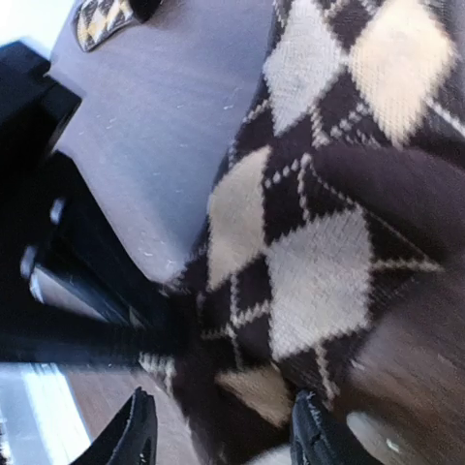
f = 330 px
How far across, left or right, is the socks near <320, 262> from the jaws, in centimetres? No need to be exact. Digits only. Use signs: + is left.

-3

In the tool frame, what's the up-or-down component of the offset to the socks near <320, 262> from the tool axis, in centimetres? No need to be exact. Digits only. Positive means up.

4

How far away does the socks near <320, 262> sit from the point where this was shot, in centimetres? No need to be exact. Digits only.

9

